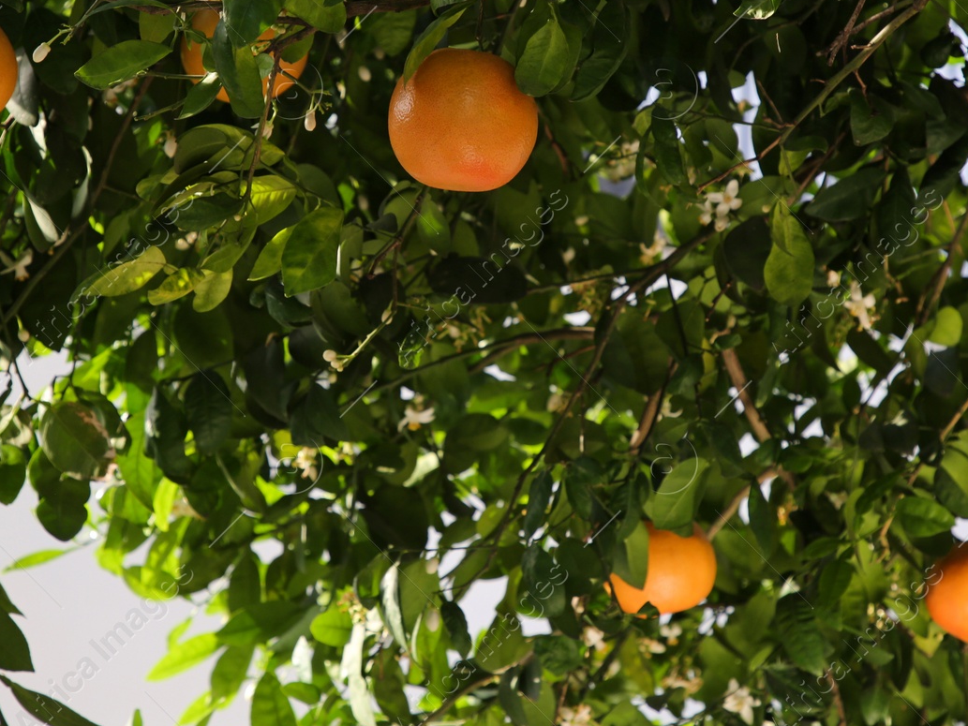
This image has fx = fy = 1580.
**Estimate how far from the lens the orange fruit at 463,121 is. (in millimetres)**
1045 mm

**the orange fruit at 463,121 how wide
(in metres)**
0.097 m

